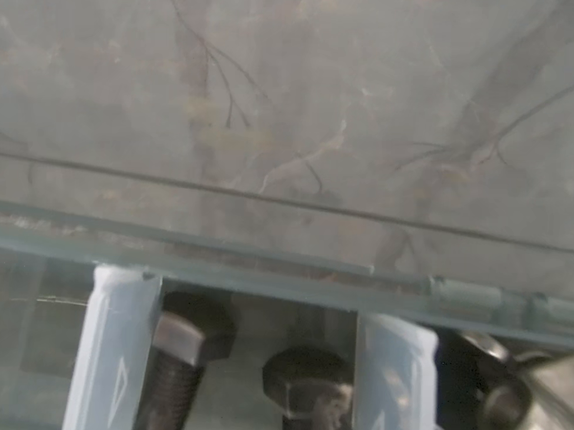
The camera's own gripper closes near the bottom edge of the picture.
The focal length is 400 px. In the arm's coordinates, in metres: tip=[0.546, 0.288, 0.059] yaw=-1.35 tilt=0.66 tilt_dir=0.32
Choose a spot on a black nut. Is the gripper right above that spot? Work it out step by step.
Black nut: at (196, 330)
Spot straight below the gripper: (244, 382)
Offset right in the picture ≈ -0.012 m
Offset up in the picture ≈ 0.018 m
Picture right, in the arm's axes = (cos(yaw), sin(yaw)) = (cos(-1.35), sin(-1.35)) = (0.219, -0.976)
Picture up, in the arm's axes = (-sin(yaw), cos(yaw)) = (0.976, 0.219)
Move = offset right * picture right + offset up * picture up = -0.012 * (0.219, -0.976) + 0.018 * (0.976, 0.219) = (0.015, 0.016) m
New position = tip + move = (0.546, 0.288) + (0.015, 0.016) = (0.561, 0.304) m
Distance to move = sqrt(0.015^2 + 0.016^2) = 0.022 m
Lined up (within 0.02 m)? 0.022 >= 0.02, so no
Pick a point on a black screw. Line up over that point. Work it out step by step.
Black screw: at (325, 376)
Spot straight below the gripper: (244, 382)
Offset right in the picture ≈ 0.025 m
Offset up in the picture ≈ 0.006 m
Picture right, in the arm's axes = (cos(yaw), sin(yaw)) = (cos(-1.35), sin(-1.35)) = (0.219, -0.976)
Picture up, in the arm's axes = (-sin(yaw), cos(yaw)) = (0.976, 0.219)
Move = offset right * picture right + offset up * picture up = 0.025 * (0.219, -0.976) + 0.006 * (0.976, 0.219) = (0.011, -0.023) m
New position = tip + move = (0.546, 0.288) + (0.011, -0.023) = (0.557, 0.265) m
Distance to move = sqrt(0.011^2 + (-0.023)^2) = 0.025 m
Already lined up (within 0.02 m)? 0.025 >= 0.02, so no
